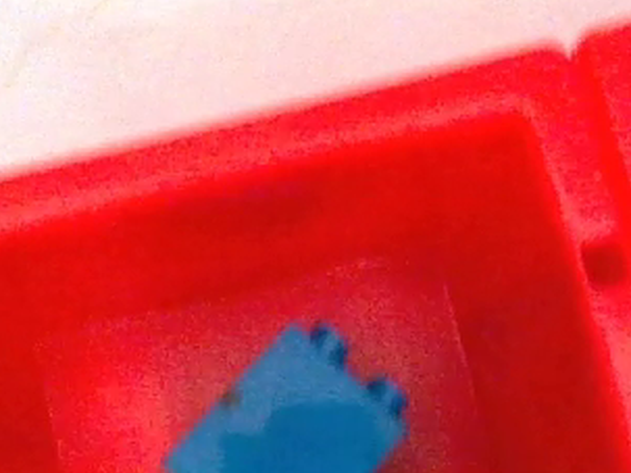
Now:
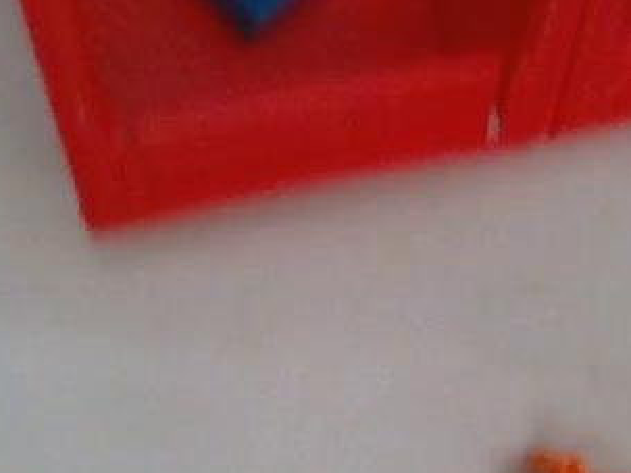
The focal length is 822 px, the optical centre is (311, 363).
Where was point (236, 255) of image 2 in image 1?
out of view
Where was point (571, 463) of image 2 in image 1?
out of view
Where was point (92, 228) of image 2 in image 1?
out of view
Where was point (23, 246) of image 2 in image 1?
out of view
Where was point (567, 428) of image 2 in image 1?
out of view
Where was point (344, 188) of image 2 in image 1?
out of view
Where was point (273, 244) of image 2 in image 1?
out of view
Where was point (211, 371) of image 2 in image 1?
out of view
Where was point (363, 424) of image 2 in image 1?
out of view
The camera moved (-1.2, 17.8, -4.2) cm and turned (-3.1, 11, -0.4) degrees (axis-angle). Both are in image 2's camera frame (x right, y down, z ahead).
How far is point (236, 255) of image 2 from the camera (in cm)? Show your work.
Match in image 1: out of view, so can't triangulate
Depth ~ 22.6 cm
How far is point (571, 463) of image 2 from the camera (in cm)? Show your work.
Match in image 1: out of view, so can't triangulate
Depth ~ 22.0 cm
